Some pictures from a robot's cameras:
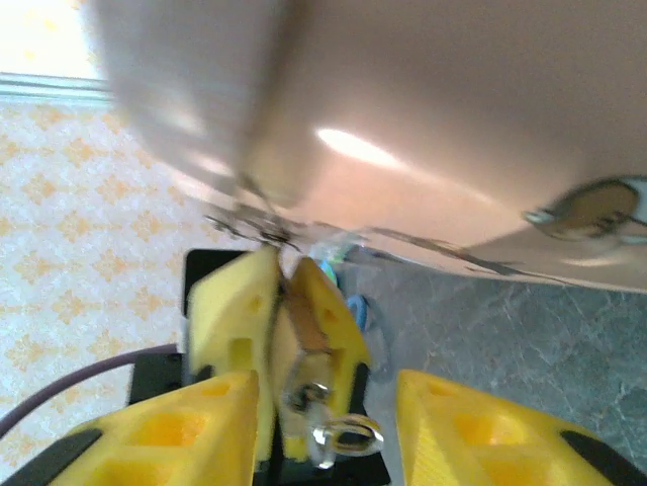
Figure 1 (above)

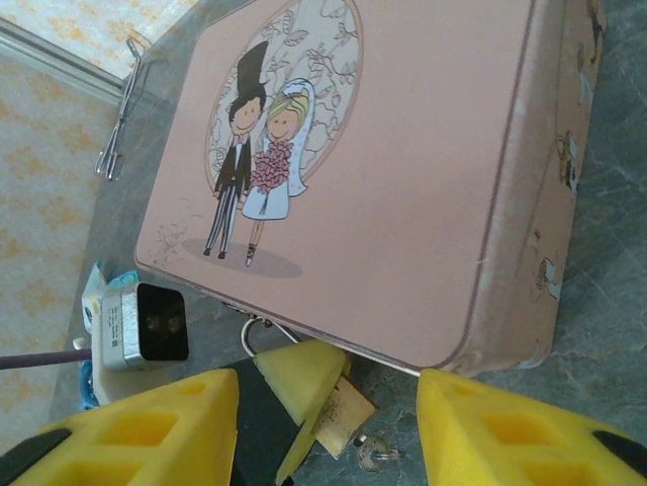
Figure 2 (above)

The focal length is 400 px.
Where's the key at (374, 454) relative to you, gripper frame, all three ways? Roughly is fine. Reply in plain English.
For the jaws to reach the key at (374, 454), they need to travel 1 inch right, 5 inches down and 3 inches forward.
